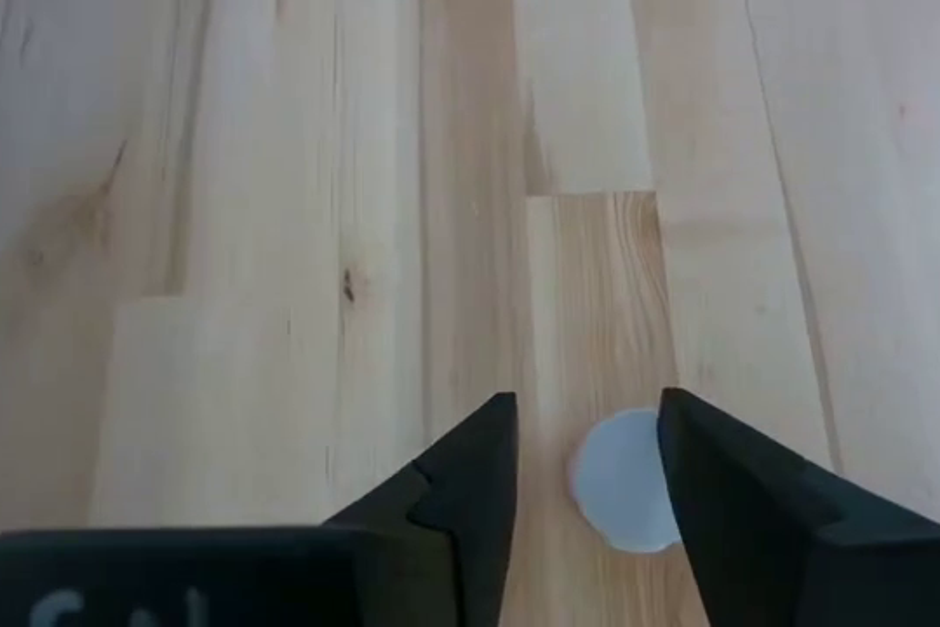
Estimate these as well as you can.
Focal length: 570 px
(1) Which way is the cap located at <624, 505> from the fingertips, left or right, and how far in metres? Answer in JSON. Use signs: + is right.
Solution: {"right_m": 0.006}
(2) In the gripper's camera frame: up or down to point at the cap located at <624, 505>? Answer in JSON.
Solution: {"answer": "down"}
